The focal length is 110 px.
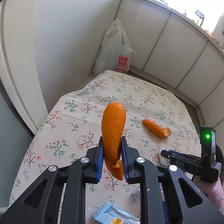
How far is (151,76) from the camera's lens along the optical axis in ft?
3.14

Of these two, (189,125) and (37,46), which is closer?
(37,46)

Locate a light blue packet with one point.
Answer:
(113, 215)

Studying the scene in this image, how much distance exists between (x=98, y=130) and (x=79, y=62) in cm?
46.3

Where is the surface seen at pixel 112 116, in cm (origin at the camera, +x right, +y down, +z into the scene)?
(0.0, 0.4, 11.0)

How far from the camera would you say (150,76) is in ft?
3.16

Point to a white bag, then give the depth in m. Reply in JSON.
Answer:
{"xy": [114, 50], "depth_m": 0.672}

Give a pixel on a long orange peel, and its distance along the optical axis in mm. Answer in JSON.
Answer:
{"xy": [114, 131], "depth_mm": 105}

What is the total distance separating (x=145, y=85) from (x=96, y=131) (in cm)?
33.1

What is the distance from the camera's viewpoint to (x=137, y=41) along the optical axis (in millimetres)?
741

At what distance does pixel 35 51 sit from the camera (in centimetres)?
22.6

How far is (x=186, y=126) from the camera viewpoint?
0.39m

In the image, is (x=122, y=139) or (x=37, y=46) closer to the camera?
(x=122, y=139)

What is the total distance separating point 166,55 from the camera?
2.454 feet

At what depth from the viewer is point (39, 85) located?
0.19 metres

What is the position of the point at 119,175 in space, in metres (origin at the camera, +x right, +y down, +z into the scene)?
(0.009, 0.071, 0.104)

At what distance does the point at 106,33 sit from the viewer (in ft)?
2.03

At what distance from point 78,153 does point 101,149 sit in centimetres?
16.1

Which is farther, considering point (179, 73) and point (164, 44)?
point (179, 73)

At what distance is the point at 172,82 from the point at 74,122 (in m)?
1.01
